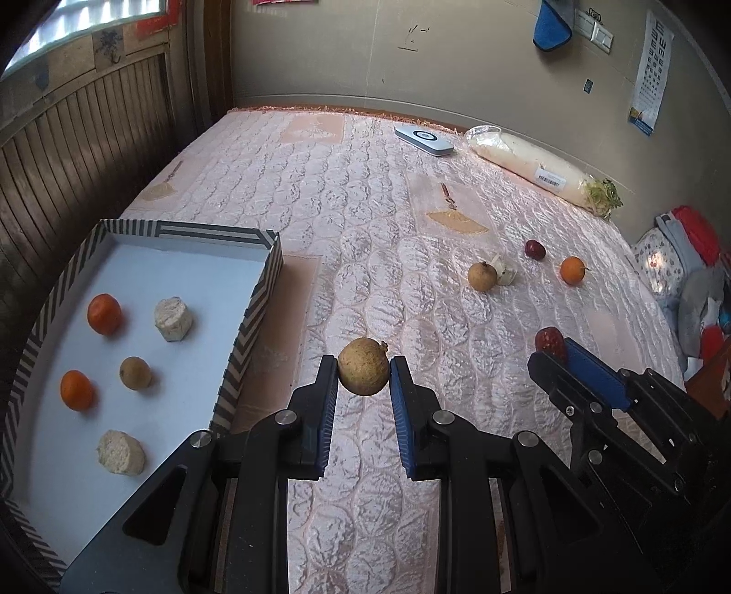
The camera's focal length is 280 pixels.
Depth-wise, of the spot at pixel 401,303 and the spot at pixel 340,217, the nearer is the spot at pixel 401,303.
Seen from the camera, the spot at pixel 188,309 lies at a depth of 7.2 inches.
In camera coordinates, the spot at pixel 411,66 has a depth of 20.9 inches.
